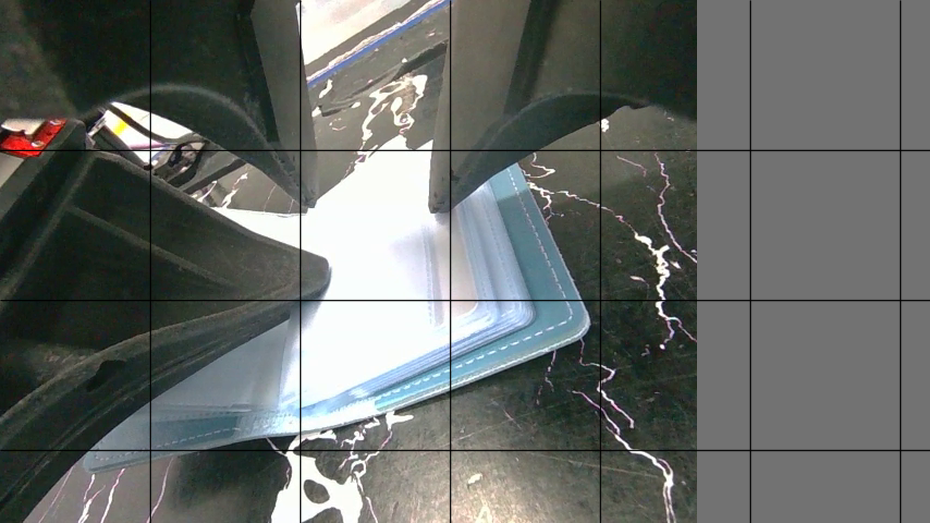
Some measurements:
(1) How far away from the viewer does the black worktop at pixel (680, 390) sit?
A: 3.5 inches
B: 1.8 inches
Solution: A
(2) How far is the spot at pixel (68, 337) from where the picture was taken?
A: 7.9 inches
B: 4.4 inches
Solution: B
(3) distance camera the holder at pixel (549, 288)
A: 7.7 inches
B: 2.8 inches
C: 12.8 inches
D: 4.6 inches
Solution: D
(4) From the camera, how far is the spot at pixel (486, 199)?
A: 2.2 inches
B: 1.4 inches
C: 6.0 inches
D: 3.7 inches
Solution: C
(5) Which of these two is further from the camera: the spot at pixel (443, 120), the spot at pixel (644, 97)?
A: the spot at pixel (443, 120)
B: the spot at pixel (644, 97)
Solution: A
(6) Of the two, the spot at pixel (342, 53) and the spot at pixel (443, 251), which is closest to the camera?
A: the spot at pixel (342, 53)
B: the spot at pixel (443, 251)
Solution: B
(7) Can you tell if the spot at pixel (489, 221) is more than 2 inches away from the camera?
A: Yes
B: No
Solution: A
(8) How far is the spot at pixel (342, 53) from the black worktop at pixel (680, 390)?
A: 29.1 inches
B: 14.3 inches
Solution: B
